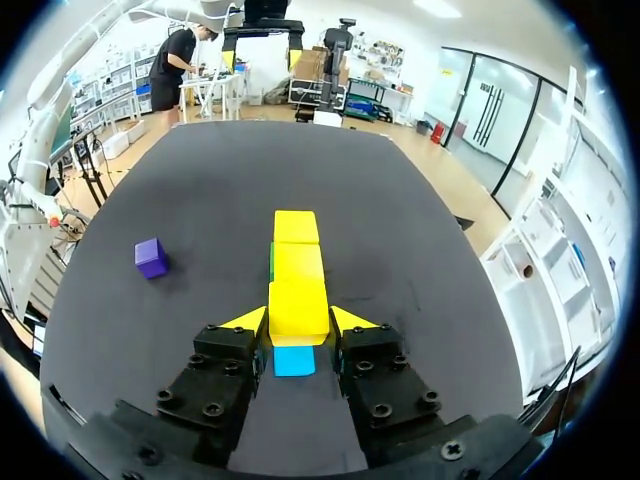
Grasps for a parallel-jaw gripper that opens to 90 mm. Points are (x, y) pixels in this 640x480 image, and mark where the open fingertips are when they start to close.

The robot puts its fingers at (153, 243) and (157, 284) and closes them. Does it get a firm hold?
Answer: Yes

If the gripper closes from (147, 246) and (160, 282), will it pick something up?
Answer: Yes

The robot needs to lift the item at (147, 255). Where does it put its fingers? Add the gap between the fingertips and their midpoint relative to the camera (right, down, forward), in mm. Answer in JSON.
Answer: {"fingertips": [[135, 268], [173, 256]], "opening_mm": 55, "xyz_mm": [-175, 34, 195]}

